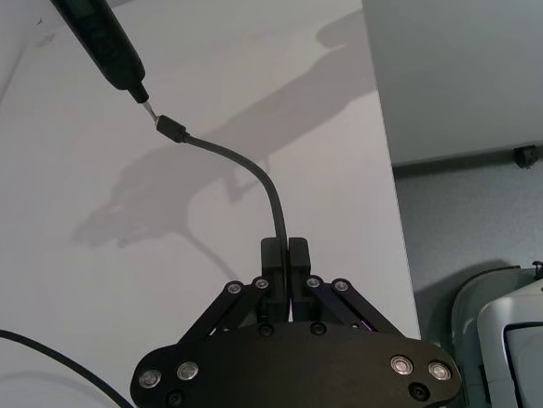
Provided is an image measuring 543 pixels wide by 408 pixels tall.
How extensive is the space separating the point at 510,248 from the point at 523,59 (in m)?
0.82

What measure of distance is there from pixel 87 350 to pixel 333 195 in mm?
238

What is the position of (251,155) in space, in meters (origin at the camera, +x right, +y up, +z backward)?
(-0.019, 0.049, -0.368)

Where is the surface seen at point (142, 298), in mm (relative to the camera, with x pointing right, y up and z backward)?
(-107, -79, -304)

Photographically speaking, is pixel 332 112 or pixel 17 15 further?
pixel 17 15

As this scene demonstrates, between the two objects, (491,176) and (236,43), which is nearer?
(236,43)

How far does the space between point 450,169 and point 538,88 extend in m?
0.57

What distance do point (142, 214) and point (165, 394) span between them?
28.0 cm

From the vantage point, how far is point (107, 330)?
29.3 cm

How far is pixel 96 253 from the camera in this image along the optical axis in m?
0.34

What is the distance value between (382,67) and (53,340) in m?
1.34

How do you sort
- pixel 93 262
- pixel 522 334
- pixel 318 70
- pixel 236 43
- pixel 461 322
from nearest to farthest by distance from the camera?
pixel 93 262 → pixel 318 70 → pixel 236 43 → pixel 522 334 → pixel 461 322

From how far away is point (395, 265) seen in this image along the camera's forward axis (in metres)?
0.28

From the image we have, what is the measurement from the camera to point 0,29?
2.041ft

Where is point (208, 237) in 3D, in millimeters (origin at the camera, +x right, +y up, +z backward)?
(-56, -29, -326)

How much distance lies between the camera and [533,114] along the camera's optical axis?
5.247 feet

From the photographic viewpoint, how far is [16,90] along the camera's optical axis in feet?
1.84

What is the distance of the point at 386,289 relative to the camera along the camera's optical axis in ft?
0.88

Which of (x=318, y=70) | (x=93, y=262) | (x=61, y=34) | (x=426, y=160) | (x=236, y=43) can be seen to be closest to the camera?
(x=93, y=262)

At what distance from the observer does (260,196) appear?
34.0cm

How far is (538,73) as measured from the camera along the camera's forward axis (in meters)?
1.40

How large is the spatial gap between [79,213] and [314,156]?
0.809 feet

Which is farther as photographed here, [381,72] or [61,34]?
[381,72]
